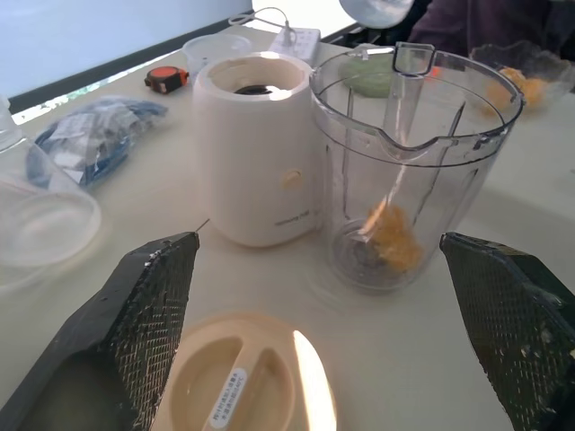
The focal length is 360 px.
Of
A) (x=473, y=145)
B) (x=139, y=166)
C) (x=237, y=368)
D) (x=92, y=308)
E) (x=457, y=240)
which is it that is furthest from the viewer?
(x=139, y=166)

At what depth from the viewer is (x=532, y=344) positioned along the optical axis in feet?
0.209

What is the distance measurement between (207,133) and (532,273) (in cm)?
26.5

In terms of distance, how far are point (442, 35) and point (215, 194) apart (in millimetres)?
800

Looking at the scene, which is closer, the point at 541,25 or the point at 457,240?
the point at 457,240

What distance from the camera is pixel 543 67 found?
1.841 ft

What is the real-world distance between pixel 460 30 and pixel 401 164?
33.07 inches

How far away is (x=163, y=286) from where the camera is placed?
0.074 metres

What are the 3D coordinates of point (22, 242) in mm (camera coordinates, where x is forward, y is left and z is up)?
(356, 265, -27)

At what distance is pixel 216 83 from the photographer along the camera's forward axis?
305 mm

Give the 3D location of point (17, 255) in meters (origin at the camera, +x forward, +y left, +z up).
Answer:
(0.348, 0.264, -0.039)

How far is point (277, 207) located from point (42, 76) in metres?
0.661

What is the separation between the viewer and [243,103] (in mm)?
270

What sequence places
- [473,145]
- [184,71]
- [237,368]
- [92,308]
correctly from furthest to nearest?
[184,71] > [237,368] > [473,145] > [92,308]

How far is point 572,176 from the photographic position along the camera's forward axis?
439mm

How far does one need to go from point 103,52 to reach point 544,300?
3.010ft

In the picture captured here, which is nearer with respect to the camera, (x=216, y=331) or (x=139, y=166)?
(x=216, y=331)

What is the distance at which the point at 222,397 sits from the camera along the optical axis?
23.3 centimetres

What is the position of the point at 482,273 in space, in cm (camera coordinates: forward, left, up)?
(8.0, -4.5, -1.3)

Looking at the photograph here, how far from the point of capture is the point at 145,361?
6.5 centimetres

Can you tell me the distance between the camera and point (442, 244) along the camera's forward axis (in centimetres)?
10.0

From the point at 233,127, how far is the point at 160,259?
220mm

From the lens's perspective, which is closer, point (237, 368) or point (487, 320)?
point (487, 320)
